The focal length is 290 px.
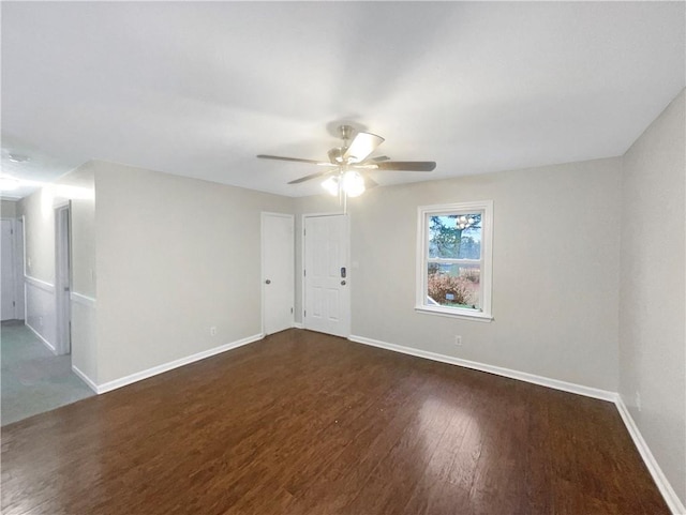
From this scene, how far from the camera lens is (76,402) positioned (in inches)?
105

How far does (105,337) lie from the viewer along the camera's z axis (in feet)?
9.46

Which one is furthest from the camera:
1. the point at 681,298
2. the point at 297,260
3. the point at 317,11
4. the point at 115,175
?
the point at 297,260

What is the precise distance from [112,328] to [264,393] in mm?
1708

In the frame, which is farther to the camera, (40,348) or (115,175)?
(40,348)

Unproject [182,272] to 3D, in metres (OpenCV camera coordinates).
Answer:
(-1.99, 0.19, 3.54)

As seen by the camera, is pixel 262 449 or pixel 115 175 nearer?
pixel 262 449

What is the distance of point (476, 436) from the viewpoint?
2227mm

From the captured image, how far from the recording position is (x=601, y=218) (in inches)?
108

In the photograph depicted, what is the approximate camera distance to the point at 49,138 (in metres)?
2.29

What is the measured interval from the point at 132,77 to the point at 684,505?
3685 mm

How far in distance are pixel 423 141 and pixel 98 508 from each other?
320cm

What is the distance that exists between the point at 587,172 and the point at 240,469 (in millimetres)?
3915

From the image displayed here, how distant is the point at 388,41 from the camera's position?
1.20 meters

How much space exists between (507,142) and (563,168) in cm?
102

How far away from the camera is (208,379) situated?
10.4 feet

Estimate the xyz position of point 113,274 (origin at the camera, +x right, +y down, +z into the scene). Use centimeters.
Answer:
(-237, 18, 294)

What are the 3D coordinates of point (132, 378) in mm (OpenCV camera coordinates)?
(-2270, 1306, 3074)

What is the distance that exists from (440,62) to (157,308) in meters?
3.60

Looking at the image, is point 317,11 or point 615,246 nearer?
point 317,11

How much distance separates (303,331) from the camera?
4918 mm

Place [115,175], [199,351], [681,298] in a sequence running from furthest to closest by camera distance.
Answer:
[199,351], [115,175], [681,298]

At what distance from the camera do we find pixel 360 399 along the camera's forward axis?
2758 millimetres
